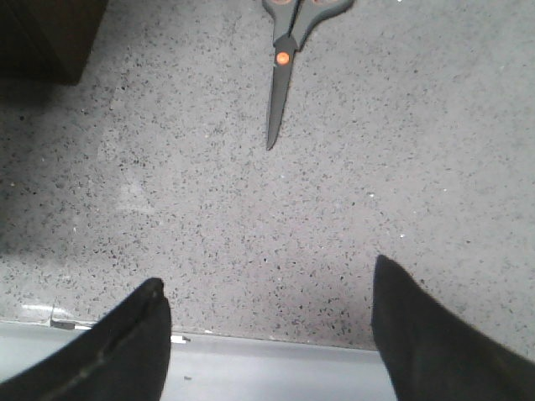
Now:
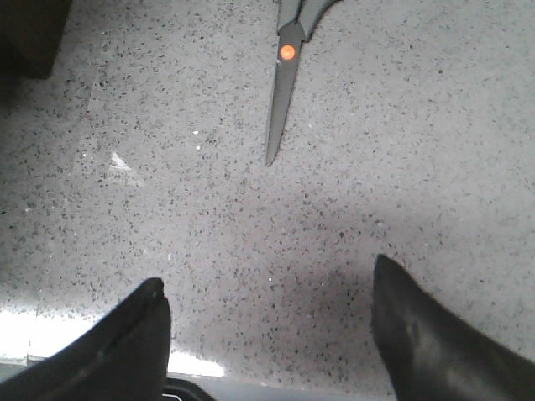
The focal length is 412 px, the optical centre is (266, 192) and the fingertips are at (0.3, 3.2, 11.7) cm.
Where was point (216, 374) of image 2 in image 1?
[227, 329]
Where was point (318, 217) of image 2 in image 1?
[316, 191]
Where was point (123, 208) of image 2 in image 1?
[141, 187]
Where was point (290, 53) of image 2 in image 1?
[285, 59]
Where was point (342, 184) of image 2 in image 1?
[335, 163]
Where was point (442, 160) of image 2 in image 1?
[423, 142]
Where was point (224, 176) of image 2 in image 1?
[230, 159]
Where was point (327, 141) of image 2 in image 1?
[321, 129]
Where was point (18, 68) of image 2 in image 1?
[52, 77]
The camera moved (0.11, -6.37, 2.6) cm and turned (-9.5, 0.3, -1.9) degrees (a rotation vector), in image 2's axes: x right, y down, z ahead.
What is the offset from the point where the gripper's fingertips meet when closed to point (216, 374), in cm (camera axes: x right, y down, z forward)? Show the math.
In image 1: (227, 329)
Lens distortion: small
Corrected for the turn = (227, 329) rotated by (9.5, -0.3, 1.9) degrees = (223, 255)
Shift in y = 255 - 374 = -119 px
Pixels from centre = 255 - 192 = 63 px
Depth = (focal length * move down - pixels from centre * move ahead) / shift = (412 * (-6.37) - 63 * 2.6) / (-119) = (-2624.44 - 163.8) / (-119) = -2788.24 / (-119) = 23.4 cm
Right of the camera = (x - centre x) * depth / focal length = (216 - 266) * 23.4 / 412 = -2.8 cm
Down from the camera = (y - centre y) * depth / focal length = (374 - 192) * 23.4 / 412 = 10.3 cm
Offset = (right, down, depth) - fingertips = (-2.8, 10.3, 23.4) - (0.3, 3.2, 11.7) = (-3.1, 7.1, 11.7) cm
Would closing now pinch that exact spot? no
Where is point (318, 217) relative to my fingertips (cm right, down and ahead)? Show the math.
In image 1: (316, 191)
Lens distortion: small
Corrected for the turn = (316, 191) rotated by (9.5, -0.3, 1.9) degrees = (316, 124)
Shift in y = 124 - 217 = -93 px
Pixels from centre = 124 - 192 = -68 px
Depth = (focal length * move down - pixels from centre * move ahead) / shift = (412 * (-6.37) - (-68) * 2.6) / (-93) = (-2624.44 - (-176.8)) / (-93) = -2447.64 / (-93) = 26.3 cm
Right of the camera = (x - centre x) * depth / focal length = (318 - 266) * 26.3 / 412 = 3.3 cm
Down from the camera = (y - centre y) * depth / focal length = (217 - 192) * 26.3 / 412 = 1.6 cm
Offset = (right, down, depth) - fingertips = (3.3, 1.6, 26.3) - (0.3, 3.2, 11.7) = (3.0, -1.6, 14.6) cm
Would closing now pinch that exact spot? no
